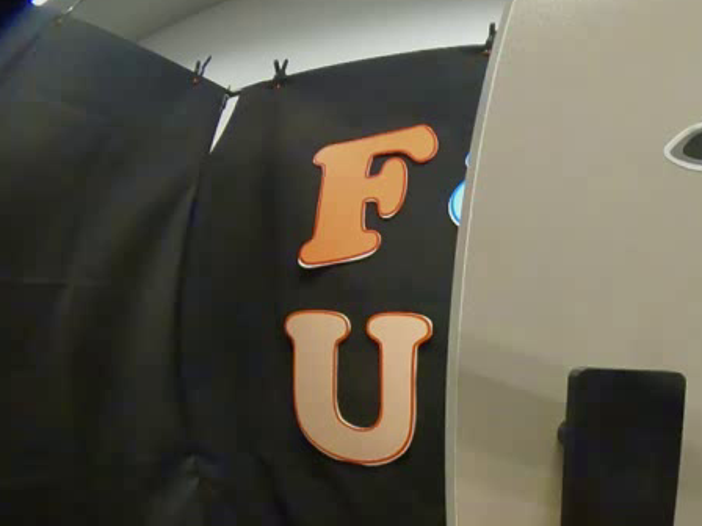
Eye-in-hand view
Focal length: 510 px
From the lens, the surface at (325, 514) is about 56.6 cm away.
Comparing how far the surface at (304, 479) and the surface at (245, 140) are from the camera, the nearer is the surface at (304, 479).
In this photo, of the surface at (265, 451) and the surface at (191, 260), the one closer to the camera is the surface at (265, 451).
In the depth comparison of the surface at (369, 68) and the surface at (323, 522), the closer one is the surface at (323, 522).
